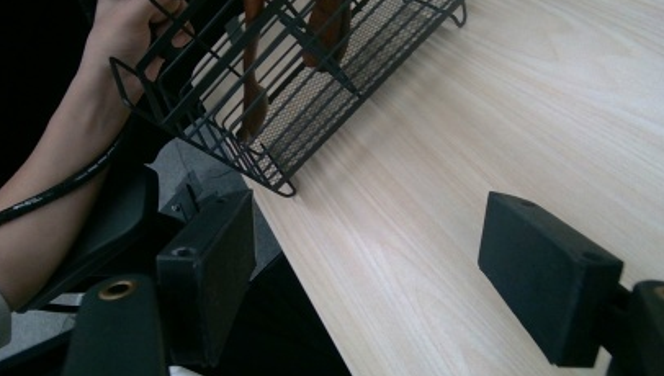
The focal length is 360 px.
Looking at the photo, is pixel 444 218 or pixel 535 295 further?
pixel 444 218

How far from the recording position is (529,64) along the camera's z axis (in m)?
0.239

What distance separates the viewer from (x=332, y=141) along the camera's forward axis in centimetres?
30.3

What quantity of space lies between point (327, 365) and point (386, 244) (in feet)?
0.539

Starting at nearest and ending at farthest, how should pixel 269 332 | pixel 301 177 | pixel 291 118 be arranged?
1. pixel 301 177
2. pixel 291 118
3. pixel 269 332

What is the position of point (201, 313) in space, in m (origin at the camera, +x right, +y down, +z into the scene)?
(-0.025, 0.024, 0.069)

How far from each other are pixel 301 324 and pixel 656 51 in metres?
0.350

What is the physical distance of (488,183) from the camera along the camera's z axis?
0.741 feet

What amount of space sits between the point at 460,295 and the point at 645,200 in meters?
0.107

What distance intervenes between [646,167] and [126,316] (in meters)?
0.241

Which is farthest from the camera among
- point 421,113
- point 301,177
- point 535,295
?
point 301,177

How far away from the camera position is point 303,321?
367 mm

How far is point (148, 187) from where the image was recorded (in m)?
0.367

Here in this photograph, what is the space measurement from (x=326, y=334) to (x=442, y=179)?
0.685 feet

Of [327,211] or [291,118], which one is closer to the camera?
[327,211]

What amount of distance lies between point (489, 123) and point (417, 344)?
0.150 metres

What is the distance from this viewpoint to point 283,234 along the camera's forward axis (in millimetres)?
296

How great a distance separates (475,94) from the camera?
25.1 cm

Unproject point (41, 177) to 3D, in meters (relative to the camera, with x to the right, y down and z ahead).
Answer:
(-0.277, -0.010, 0.338)

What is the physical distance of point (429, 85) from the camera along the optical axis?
0.896 ft

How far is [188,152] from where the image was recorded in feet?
4.988

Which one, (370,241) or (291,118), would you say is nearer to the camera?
(370,241)

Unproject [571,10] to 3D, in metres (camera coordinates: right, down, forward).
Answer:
(0.161, -0.120, 0.236)
